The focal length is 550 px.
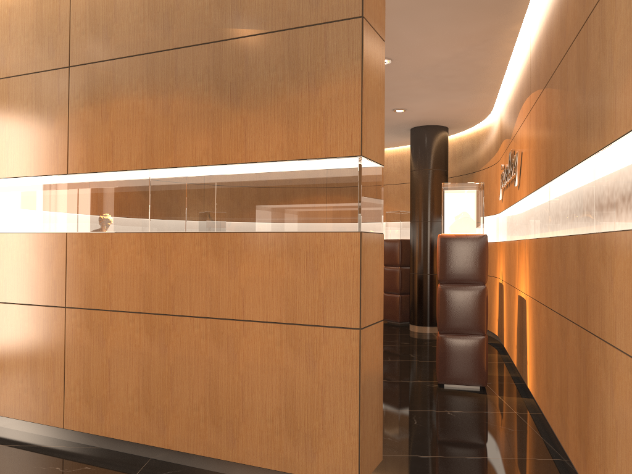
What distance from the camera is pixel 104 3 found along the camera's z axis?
144 inches

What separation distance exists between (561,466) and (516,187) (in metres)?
3.15

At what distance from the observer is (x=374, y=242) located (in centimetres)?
310

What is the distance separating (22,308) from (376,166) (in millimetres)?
2743

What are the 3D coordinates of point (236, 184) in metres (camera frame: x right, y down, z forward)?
(-0.47, -0.31, 3.23)

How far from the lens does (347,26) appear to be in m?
2.96

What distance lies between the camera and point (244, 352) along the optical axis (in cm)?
318

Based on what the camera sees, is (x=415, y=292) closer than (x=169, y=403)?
No

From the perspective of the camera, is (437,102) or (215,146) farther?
(437,102)

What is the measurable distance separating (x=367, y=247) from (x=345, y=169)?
438mm

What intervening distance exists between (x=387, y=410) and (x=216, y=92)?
2.91 m

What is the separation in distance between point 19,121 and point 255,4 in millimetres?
2040

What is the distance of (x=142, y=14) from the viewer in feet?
11.6

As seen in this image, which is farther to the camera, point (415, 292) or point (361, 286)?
point (415, 292)

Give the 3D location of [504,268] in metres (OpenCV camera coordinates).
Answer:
(2.41, 0.41, 7.01)

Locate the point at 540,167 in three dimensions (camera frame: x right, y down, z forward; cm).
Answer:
(179, -55, 435)

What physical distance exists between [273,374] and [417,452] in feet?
4.13

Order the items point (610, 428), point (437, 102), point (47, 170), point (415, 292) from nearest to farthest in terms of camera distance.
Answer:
point (610, 428) → point (47, 170) → point (437, 102) → point (415, 292)

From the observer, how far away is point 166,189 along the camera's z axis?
344cm

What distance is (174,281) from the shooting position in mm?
3394

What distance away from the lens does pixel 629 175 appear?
2.25 metres

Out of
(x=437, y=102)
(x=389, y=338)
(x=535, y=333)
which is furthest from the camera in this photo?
(x=389, y=338)

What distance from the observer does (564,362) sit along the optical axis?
3.45 meters
